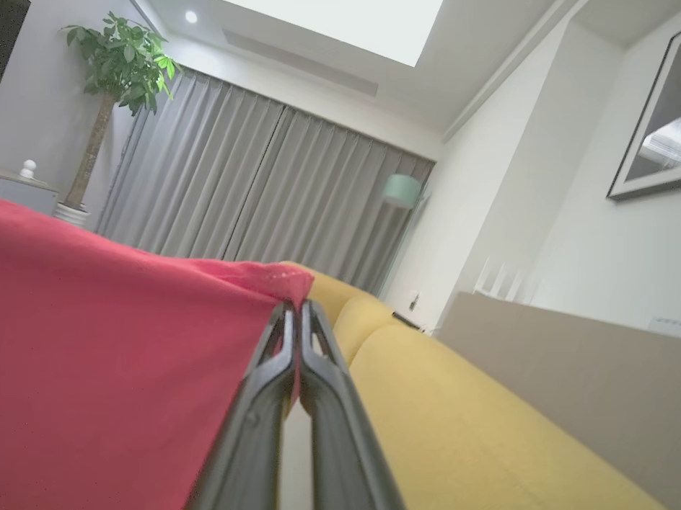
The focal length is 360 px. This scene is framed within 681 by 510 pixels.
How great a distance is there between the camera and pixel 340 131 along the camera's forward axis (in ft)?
11.562

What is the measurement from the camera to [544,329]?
90.8 centimetres

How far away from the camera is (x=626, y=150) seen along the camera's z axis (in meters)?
1.307

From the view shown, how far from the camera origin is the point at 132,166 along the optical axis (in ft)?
11.294

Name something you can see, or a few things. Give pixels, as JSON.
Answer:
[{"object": "garment", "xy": [11, 319]}]

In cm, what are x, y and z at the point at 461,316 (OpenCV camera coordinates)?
(46.3, 24.1, 142.8)

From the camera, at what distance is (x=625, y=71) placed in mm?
1590

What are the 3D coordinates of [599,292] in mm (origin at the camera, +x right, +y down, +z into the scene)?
(794, 120, 1180)

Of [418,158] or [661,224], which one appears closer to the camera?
[661,224]

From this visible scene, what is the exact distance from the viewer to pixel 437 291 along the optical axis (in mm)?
1778

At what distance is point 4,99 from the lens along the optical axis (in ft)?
6.859

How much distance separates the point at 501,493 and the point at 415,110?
10.971ft

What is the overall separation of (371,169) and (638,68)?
218.2cm

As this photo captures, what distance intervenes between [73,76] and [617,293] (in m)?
3.544

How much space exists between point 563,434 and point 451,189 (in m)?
2.110

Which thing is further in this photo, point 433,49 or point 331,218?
point 331,218

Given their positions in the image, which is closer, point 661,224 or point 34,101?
point 661,224

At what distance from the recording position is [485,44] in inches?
91.16
